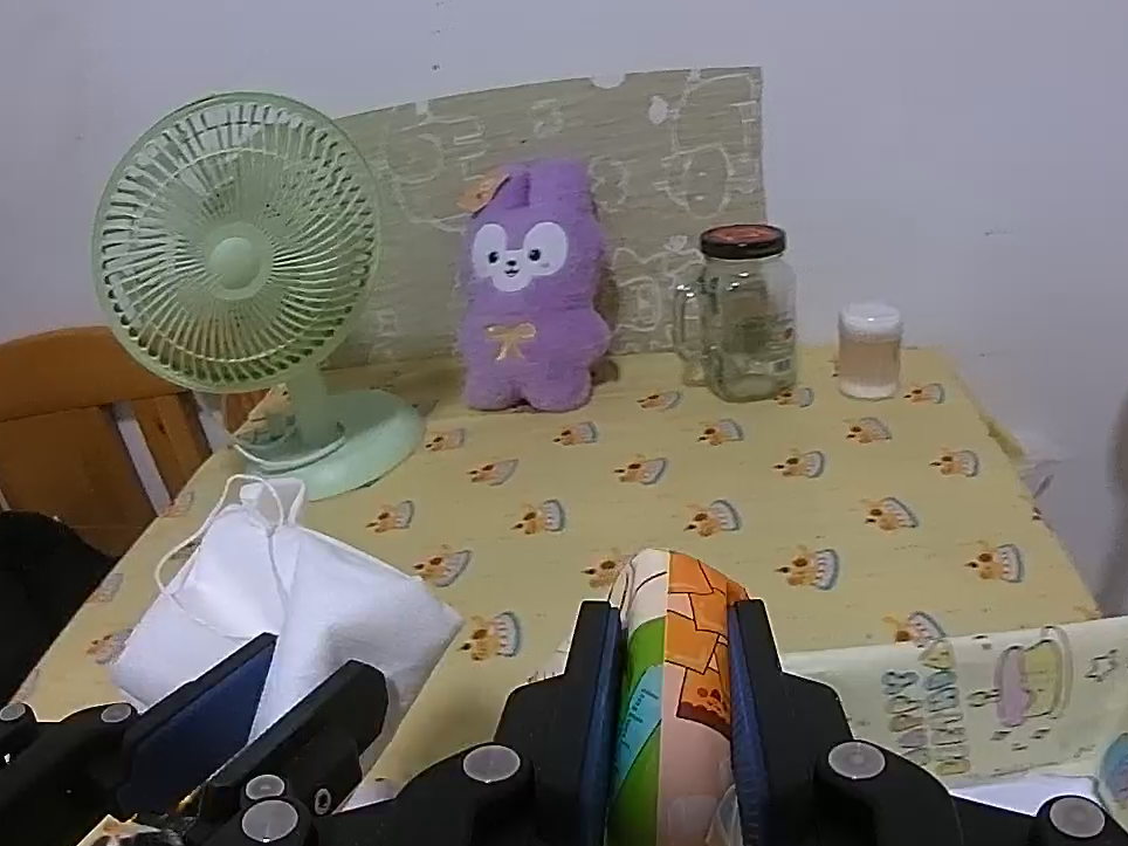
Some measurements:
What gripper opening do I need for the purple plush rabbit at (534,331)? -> Approximately 12.0 centimetres.
